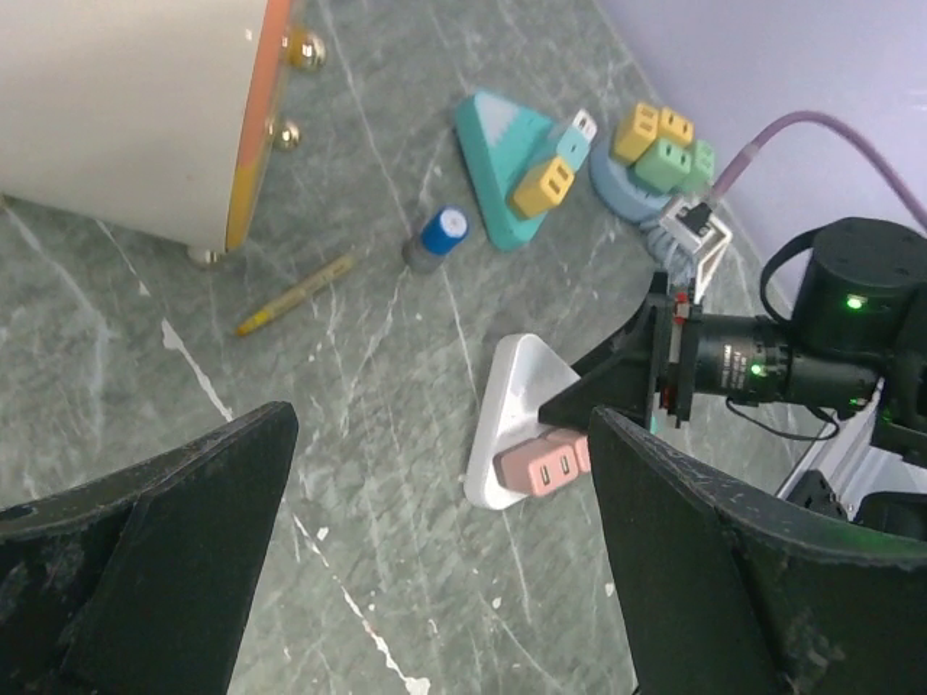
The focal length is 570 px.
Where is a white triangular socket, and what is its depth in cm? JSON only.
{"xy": [529, 375], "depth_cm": 43.5}
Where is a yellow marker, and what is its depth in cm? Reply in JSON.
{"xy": [339, 267], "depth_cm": 42.5}
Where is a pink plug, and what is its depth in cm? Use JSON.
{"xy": [536, 466], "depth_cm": 39.2}
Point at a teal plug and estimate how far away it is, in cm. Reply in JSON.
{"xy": [664, 165], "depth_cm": 53.8}
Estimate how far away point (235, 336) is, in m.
0.388
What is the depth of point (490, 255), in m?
0.503
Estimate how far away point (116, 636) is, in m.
0.075
